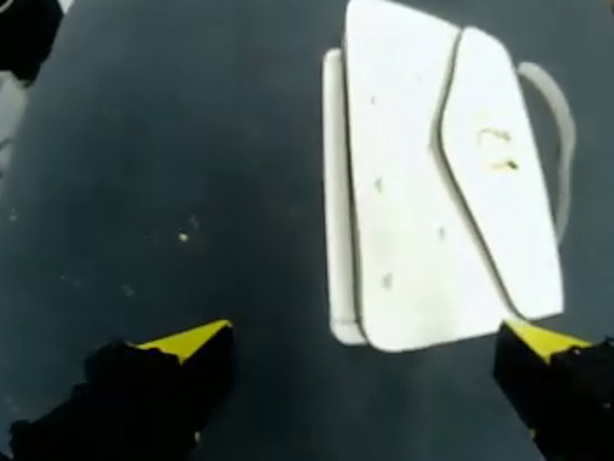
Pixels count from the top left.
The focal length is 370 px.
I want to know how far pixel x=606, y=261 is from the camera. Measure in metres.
0.244 m

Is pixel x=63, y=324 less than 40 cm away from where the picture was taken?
yes

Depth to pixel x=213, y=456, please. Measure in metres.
0.177 m

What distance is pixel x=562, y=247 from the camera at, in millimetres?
239 mm

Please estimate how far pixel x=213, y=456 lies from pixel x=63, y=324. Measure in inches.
4.4 in

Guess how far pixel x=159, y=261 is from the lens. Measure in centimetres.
19.8 cm

